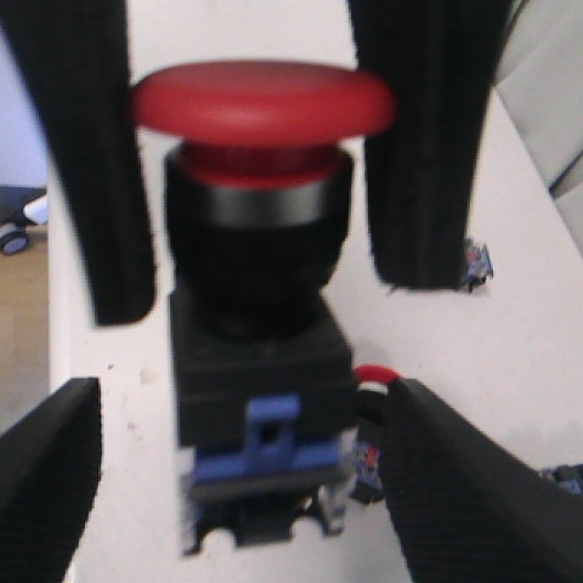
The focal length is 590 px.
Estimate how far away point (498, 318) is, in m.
0.51
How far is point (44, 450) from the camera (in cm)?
8.6
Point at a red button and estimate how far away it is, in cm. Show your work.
Pixel: (253, 103)
Opposite edges: (134, 104), (394, 104)
Size in pixels = 394 - 134 = 260 px
Actual size ≈ 3.6 cm
Distance = focal length × actual size / size in pixels = 590 × 3.6 / 260 = 8.2 cm
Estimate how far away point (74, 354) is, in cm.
36.8
